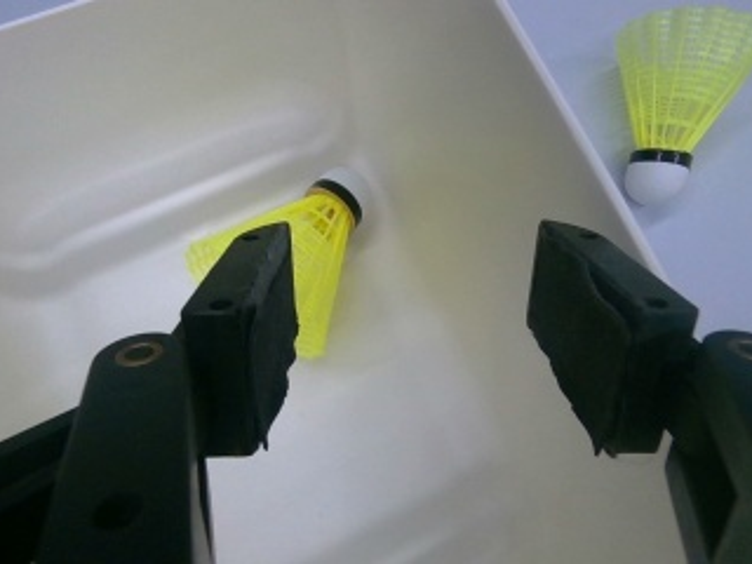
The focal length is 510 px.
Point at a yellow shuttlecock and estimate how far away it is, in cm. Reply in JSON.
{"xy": [692, 50], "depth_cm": 21.9}
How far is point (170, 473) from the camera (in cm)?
5.5
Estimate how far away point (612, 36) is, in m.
0.28
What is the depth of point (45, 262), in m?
0.23
